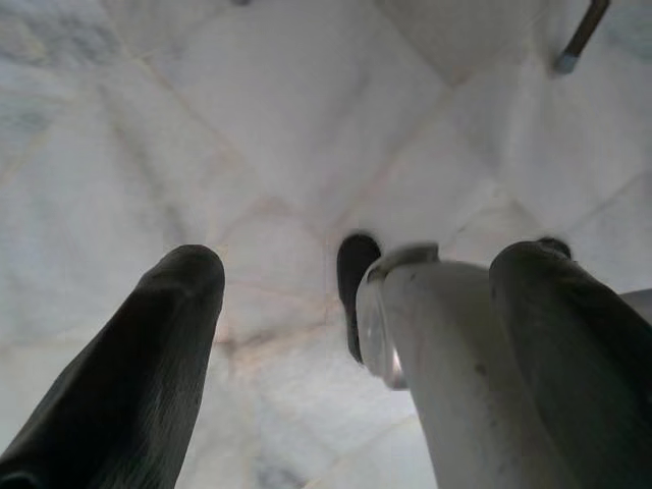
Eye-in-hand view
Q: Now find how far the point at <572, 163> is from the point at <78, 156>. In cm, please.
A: 70.4
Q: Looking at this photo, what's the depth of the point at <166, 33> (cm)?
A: 56.7
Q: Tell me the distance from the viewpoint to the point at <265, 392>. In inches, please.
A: 24.2
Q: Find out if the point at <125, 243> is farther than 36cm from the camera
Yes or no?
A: yes
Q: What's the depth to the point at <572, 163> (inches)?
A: 23.0
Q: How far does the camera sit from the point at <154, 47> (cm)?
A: 57.0
